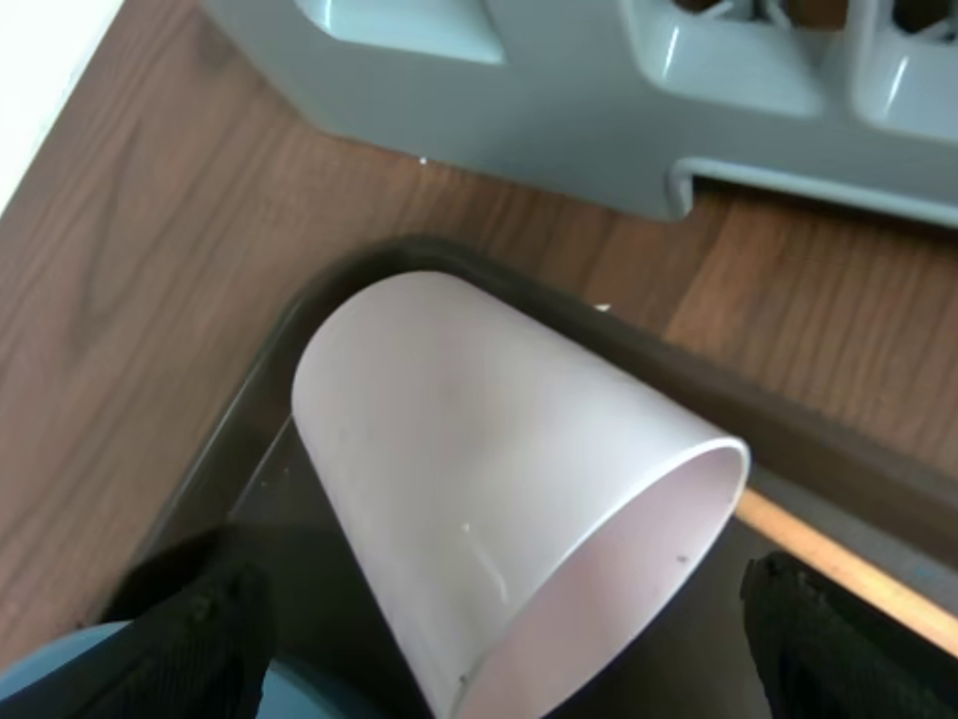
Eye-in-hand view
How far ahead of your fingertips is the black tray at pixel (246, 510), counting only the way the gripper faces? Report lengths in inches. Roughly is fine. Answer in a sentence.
Only counting the approach direction, the black tray at pixel (246, 510) is forward of the fingertip plane by 4 inches.
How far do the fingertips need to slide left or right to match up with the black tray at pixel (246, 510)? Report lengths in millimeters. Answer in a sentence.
Measured left/right from the fingertips, the black tray at pixel (246, 510) sits 84 millimeters to the left.
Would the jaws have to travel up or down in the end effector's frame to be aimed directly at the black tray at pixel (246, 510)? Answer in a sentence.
For pointing at the black tray at pixel (246, 510), the required vertical shift in the gripper's own frame is down.
